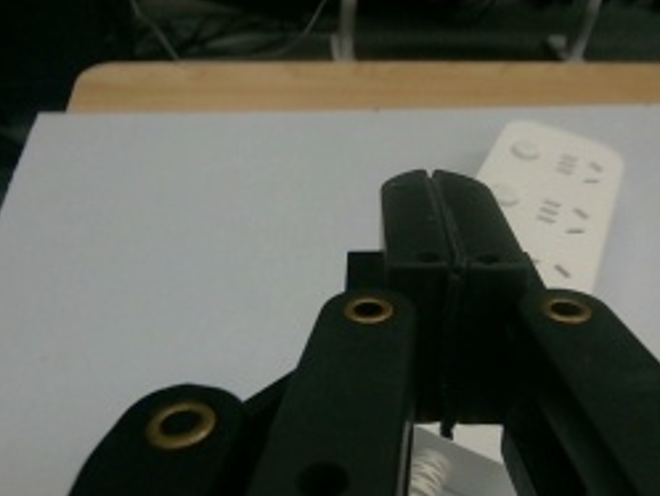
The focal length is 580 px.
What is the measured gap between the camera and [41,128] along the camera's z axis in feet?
1.122

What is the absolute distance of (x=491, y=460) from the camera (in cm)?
17.6

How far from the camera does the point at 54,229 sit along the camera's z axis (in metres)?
0.283

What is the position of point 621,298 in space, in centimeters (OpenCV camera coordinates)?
(14.2, 2.5, 26.5)

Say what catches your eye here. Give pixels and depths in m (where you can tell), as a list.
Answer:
- cable [430, 476]
- power strip [563, 194]: 0.271 m

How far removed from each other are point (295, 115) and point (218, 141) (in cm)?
5.3

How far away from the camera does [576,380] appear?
0.199 feet

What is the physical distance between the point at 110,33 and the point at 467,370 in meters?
1.563

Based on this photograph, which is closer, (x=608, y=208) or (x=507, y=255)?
(x=507, y=255)

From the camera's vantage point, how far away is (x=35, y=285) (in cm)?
25.9

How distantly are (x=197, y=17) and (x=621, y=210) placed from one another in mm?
1778

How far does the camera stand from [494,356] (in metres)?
0.082

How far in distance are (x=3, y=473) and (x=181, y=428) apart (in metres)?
0.173

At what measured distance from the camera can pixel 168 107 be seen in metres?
0.394

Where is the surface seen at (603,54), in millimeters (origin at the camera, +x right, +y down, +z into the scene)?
(991, -703, 1984)

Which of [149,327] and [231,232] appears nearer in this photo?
[149,327]

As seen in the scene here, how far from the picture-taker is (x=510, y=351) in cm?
8.0
